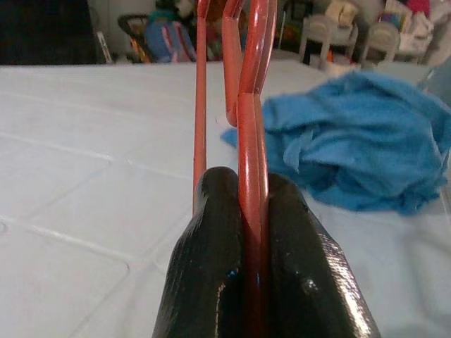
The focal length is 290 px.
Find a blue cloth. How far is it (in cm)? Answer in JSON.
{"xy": [362, 141], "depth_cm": 24.3}
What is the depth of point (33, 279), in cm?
18.7
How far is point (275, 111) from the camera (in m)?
0.302
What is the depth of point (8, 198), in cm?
25.2
